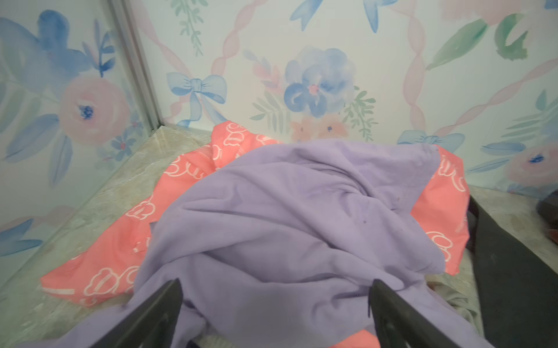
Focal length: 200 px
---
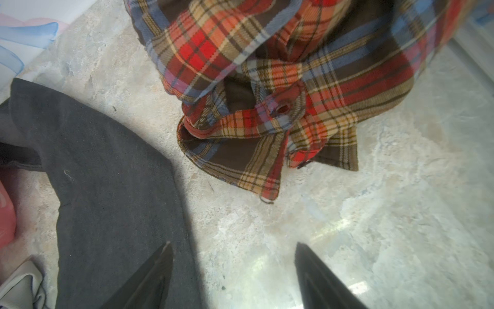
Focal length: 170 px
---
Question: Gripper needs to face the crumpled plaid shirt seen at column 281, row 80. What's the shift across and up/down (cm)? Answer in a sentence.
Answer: The sideways and vertical offset from the gripper's axis to the crumpled plaid shirt seen at column 281, row 80 is 3.4 cm right and 7.6 cm up.

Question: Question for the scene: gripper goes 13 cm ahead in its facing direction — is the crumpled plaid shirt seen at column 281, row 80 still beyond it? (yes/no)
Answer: No

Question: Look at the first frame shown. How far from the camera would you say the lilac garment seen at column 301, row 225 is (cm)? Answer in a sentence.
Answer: Looking through the camera, the lilac garment seen at column 301, row 225 is about 19.0 cm away.

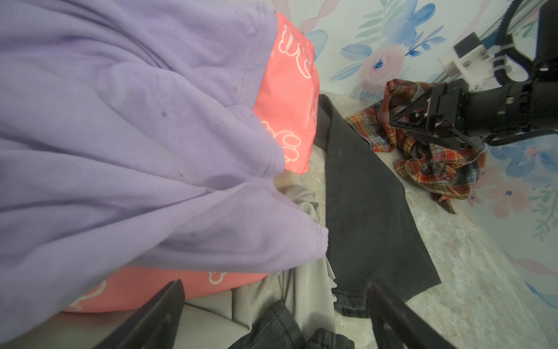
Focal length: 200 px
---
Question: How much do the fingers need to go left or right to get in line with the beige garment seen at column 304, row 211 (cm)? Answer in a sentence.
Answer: Measured sideways from the fingers, the position of the beige garment seen at column 304, row 211 is 3.8 cm right.

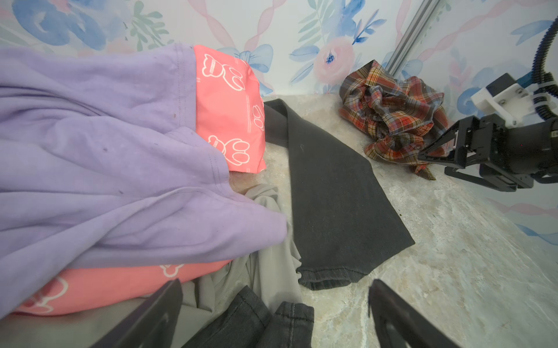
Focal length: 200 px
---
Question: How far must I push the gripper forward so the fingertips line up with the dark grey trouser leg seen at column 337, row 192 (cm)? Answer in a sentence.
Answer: The dark grey trouser leg seen at column 337, row 192 lies ahead of the gripper tips, along the gripper axis, by 24.5 cm.

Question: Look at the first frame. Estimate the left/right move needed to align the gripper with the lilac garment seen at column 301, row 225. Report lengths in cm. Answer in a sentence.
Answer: The lateral shift required before the jaws line up with the lilac garment seen at column 301, row 225 is 2.8 cm right.

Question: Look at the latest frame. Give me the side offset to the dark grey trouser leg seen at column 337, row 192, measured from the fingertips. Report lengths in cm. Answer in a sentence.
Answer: Compared with the fingertips, the dark grey trouser leg seen at column 337, row 192 sits off to the side by 11.9 cm right.

